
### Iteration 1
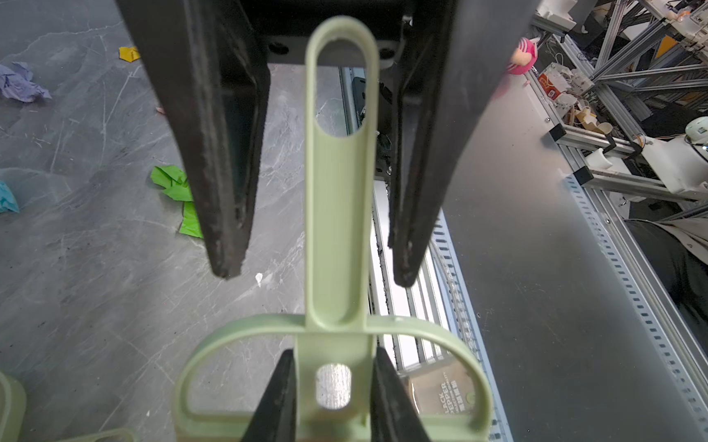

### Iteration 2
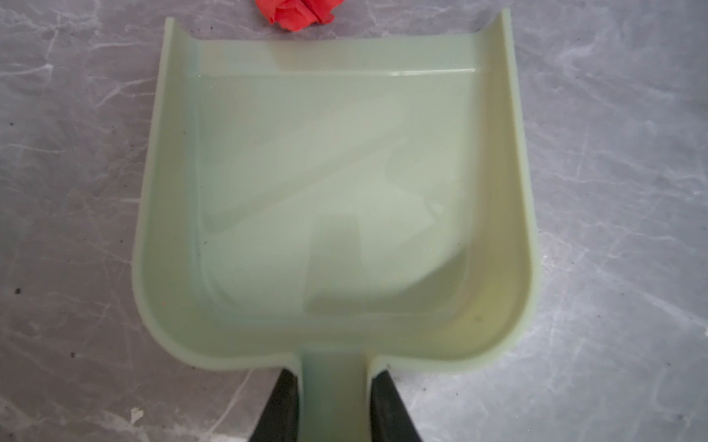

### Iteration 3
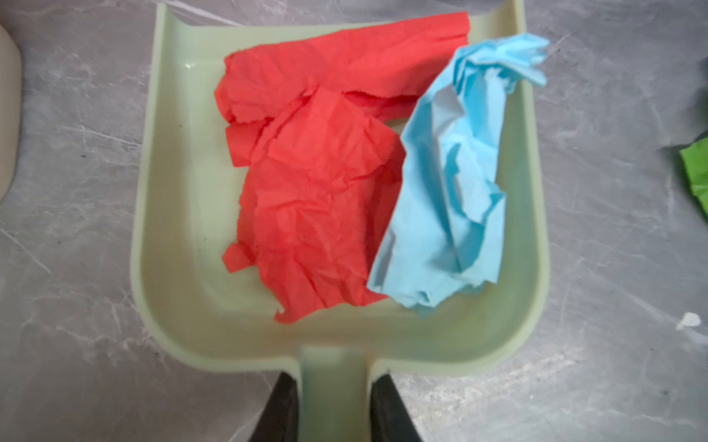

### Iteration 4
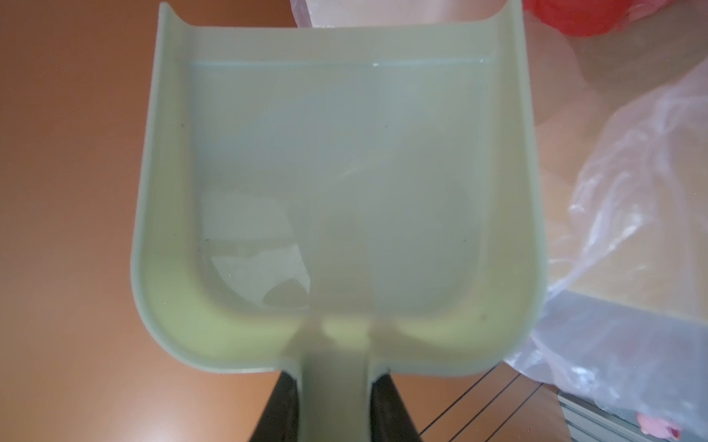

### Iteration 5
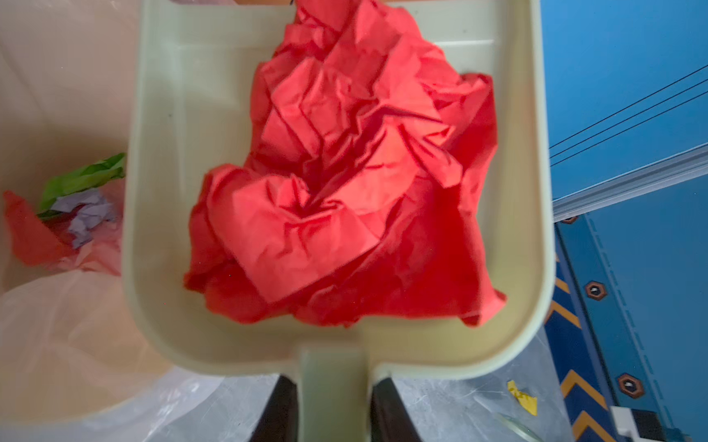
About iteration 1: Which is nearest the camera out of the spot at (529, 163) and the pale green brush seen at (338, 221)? pale green brush seen at (338, 221)
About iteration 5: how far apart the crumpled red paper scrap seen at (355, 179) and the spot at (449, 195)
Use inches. 1.2
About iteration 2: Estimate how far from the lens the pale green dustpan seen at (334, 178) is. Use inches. 4.2
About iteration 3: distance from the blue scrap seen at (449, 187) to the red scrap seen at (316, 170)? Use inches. 1.7
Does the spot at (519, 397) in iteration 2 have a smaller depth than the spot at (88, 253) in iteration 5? yes
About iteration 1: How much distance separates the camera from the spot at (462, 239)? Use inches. 16.3
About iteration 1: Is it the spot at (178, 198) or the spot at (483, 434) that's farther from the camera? spot at (178, 198)
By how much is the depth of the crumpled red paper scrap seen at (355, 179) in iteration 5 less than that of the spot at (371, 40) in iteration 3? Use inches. 0.9
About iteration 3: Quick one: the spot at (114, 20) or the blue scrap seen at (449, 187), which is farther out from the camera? spot at (114, 20)
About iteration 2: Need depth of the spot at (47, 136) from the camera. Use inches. 4.5
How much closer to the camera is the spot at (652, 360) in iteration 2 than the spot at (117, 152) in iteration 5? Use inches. 6.0
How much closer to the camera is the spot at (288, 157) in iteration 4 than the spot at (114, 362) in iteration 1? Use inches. 4.3
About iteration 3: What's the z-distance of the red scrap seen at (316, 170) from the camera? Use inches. 3.6
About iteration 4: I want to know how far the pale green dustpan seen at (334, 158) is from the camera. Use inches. 4.2
